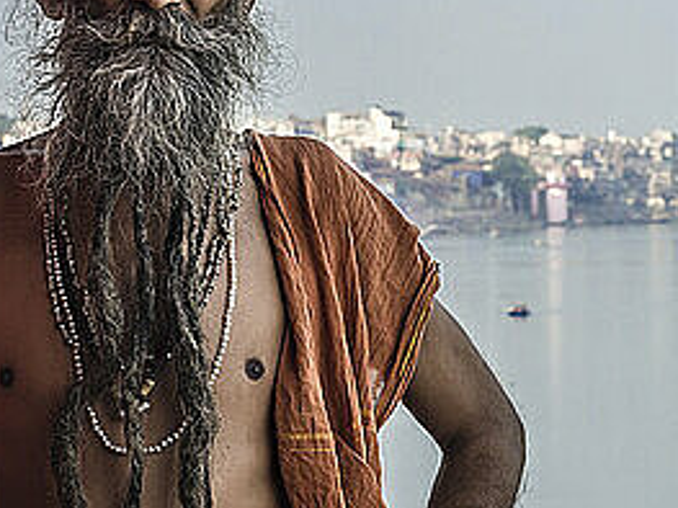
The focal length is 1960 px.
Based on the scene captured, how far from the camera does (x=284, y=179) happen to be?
129 centimetres

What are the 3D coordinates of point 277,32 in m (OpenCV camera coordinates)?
(-0.04, -0.16, 1.38)

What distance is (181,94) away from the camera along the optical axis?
4.10 feet

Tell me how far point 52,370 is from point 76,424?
0.16ft

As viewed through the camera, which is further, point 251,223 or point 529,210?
point 529,210

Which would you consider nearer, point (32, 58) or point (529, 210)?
point (32, 58)

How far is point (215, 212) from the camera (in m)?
1.26

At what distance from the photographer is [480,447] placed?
133 cm

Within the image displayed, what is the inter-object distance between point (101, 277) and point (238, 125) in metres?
0.16

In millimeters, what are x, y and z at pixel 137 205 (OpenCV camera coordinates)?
(-125, -31, 1237)

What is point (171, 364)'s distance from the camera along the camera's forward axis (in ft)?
3.99

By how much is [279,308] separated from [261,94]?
0.18m

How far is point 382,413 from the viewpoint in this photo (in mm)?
1313

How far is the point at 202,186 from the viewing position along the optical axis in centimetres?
126

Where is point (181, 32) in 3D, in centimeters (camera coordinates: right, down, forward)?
(-10, -14, 126)

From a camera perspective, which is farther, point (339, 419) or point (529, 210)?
point (529, 210)

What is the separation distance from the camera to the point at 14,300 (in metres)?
1.25

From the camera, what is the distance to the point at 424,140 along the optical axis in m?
63.1

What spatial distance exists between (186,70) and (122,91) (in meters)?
0.04

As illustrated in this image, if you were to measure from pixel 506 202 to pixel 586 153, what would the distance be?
135 inches

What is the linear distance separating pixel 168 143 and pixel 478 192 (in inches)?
2479
